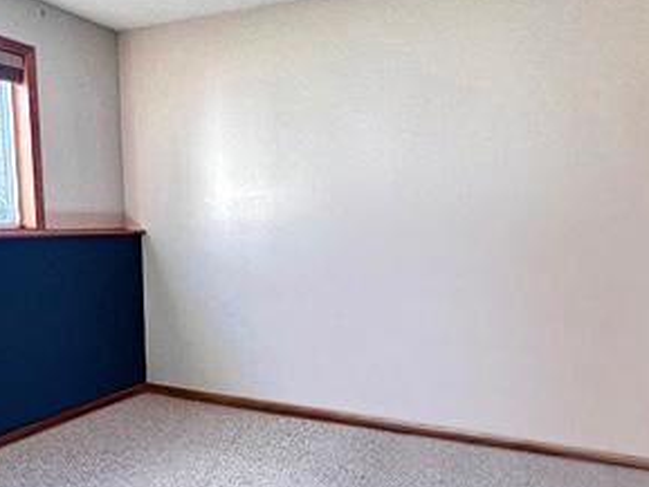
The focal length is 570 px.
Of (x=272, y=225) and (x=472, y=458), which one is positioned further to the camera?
(x=272, y=225)

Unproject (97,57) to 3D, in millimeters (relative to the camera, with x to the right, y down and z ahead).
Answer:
(-1427, -1145, 3673)

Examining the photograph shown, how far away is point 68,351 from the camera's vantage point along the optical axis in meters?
3.32

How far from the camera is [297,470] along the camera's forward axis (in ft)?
8.70

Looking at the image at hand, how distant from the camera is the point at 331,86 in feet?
10.6

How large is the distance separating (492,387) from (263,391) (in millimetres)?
1380

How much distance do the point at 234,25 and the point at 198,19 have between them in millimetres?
262

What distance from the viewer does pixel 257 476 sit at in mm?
2577

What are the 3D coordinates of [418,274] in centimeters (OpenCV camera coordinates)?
(49, 18, 305)

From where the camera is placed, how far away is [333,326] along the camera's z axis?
3274 mm

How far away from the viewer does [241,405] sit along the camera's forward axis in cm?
354

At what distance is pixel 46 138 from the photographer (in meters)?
3.31

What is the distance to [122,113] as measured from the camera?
3823mm

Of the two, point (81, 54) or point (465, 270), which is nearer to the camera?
point (465, 270)

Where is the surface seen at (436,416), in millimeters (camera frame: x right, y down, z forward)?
(602, 948, 3038)

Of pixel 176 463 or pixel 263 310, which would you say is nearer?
pixel 176 463

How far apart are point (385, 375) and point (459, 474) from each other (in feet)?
2.32

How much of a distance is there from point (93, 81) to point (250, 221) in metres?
1.33

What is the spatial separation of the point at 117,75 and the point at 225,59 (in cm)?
83

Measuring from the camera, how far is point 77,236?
11.0 ft

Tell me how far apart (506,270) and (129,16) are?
264 centimetres
